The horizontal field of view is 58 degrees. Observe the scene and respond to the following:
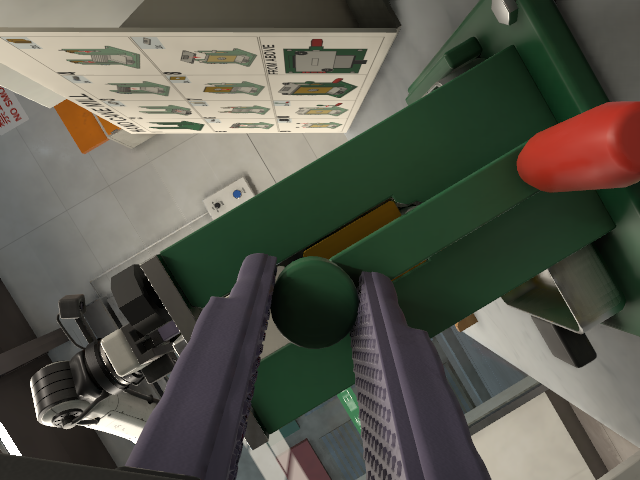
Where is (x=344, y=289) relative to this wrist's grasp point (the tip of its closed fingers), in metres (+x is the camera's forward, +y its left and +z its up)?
(-0.016, -0.010, 0.003)

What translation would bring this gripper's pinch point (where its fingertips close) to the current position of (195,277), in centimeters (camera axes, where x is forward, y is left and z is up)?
(3.2, 5.0, 0.4)

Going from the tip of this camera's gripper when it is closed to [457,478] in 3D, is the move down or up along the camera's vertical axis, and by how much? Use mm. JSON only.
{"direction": "down", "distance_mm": 22}

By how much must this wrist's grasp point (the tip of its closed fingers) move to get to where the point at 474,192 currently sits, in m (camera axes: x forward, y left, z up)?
(0.003, -0.059, 0.037)

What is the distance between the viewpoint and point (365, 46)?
418 mm

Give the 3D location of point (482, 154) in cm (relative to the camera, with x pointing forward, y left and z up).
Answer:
(24.2, -6.9, 3.6)

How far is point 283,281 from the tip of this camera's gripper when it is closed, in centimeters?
2.1

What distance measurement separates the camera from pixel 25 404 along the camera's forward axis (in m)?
3.067

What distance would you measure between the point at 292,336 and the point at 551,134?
10.4 centimetres

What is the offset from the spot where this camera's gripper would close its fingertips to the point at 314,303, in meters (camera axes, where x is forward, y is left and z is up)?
(-0.016, 0.000, -0.002)

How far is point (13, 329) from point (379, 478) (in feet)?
12.272

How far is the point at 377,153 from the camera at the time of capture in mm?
240

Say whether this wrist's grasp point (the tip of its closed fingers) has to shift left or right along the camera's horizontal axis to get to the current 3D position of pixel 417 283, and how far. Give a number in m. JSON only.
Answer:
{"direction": "right", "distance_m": 0.043}

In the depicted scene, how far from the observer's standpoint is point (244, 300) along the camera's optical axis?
6.25 inches

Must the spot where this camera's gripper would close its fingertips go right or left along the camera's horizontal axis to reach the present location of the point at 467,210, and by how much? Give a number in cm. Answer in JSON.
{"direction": "right", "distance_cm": 5.6}

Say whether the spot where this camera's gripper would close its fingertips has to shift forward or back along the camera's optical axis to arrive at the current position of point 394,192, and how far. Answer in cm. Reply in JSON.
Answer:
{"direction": "forward", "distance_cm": 3.4}

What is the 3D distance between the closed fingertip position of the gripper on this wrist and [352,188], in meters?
0.055

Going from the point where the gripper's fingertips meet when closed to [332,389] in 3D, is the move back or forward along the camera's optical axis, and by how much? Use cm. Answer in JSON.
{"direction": "forward", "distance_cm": 3.5}

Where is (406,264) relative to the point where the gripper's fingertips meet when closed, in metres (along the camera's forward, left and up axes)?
(0.003, -0.034, 0.011)
